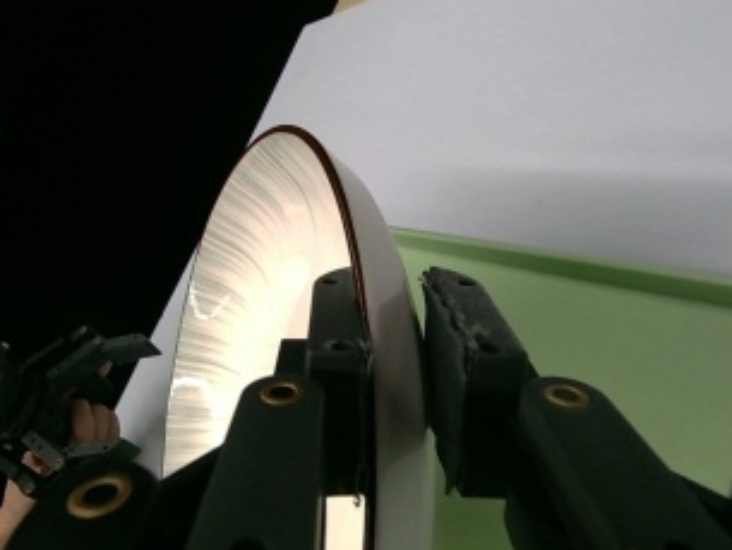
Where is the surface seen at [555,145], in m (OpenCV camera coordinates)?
(0.096, -0.066, 0.268)

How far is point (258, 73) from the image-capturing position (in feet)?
3.075

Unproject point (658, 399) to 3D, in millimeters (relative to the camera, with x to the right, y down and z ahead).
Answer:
(103, 44, 188)

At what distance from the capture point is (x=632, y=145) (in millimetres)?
237

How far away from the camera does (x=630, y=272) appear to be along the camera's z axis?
205 millimetres

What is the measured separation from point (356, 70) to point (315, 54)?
0.345 ft

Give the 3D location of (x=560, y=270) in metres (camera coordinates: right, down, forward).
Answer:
(0.084, -0.002, 0.231)

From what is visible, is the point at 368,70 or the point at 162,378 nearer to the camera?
the point at 368,70

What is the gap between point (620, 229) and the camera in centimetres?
22.6

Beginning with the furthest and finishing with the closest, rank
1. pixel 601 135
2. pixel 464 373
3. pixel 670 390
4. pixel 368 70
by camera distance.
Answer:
pixel 368 70 > pixel 601 135 > pixel 670 390 > pixel 464 373

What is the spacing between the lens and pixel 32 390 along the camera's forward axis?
37.0 centimetres

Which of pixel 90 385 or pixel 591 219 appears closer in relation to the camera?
pixel 591 219

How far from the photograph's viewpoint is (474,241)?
268 mm

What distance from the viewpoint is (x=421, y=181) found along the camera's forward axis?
1.099 ft

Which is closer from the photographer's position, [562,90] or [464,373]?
[464,373]

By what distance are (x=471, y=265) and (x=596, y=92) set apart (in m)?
0.104

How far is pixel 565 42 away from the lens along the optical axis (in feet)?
0.949

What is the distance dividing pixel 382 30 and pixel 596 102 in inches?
9.75

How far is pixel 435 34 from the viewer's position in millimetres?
385

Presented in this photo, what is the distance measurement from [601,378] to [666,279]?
0.143ft

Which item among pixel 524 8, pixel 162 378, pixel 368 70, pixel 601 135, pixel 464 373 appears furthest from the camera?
pixel 162 378

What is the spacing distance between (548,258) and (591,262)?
20 millimetres

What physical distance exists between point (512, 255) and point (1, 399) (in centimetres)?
35.6
